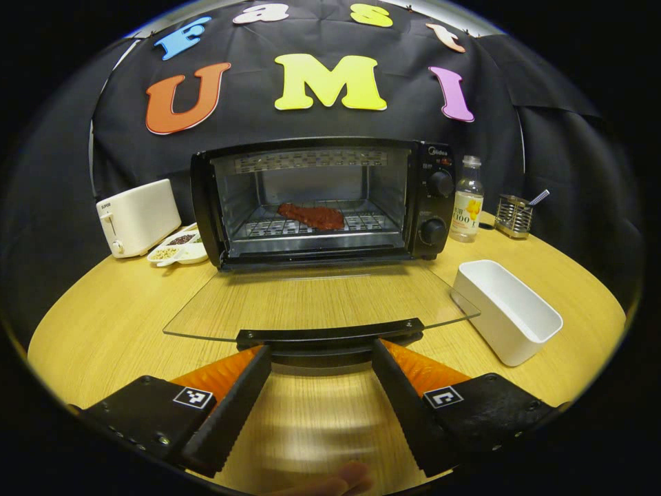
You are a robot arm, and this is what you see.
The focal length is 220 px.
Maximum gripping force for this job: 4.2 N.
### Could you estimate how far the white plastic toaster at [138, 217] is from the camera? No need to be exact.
31 centimeters.

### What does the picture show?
A two-jawed gripper faces an open toaster oven with a reddish-brown piece of food inside, on a wooden table with a white toaster, a bottle and a white container around it.

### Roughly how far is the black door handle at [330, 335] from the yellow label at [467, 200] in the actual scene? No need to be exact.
34 centimeters.

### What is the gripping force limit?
The gripping force limit is 4.2 N.

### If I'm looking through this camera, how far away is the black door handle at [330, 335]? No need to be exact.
14 centimeters.

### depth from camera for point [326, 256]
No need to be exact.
29 centimeters.

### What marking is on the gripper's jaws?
Each jaw has a small black-and-white square marker on it.

